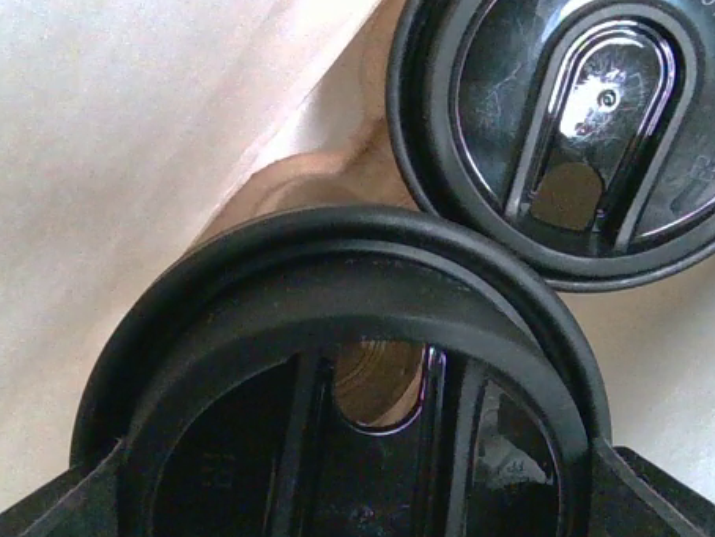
Question: what's the real distance the spot at pixel (449, 531) to the round black lid at (344, 435)
Answer: 2.0 cm.

Question: What's the distance from my viewpoint to the round black lid at (344, 435)?
Answer: 9.0 cm.

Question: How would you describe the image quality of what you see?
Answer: The picture is somewhat soft and grainy, with bright glare on the shiny black surfaces.

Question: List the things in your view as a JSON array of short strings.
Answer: ["black lid at the bottom", "black lid at the upper right", "pale surface"]

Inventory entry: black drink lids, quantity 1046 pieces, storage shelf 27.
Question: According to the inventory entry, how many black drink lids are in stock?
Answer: The entry lists 1046 pieces.

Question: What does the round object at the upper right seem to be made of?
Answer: It seems to be made of shiny black plastic.

Question: How far is the spot at pixel (618, 367) from me, looking through this camera?
Answer: 23.2 cm.

